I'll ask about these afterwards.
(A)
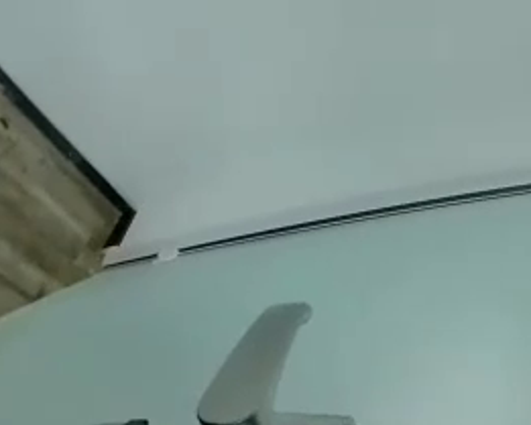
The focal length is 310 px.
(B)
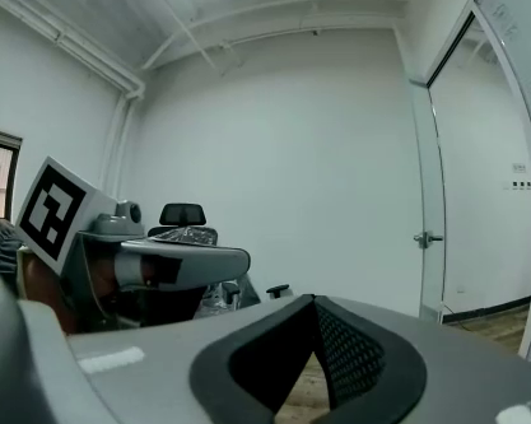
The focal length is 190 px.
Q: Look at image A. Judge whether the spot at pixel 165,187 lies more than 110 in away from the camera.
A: No
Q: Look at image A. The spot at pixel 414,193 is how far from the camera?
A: 28.2 in
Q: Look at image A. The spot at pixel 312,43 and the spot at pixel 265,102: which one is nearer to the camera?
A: The spot at pixel 312,43
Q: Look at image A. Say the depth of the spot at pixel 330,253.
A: 27.9 in
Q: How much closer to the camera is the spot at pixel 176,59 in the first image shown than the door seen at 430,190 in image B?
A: 13.5 in
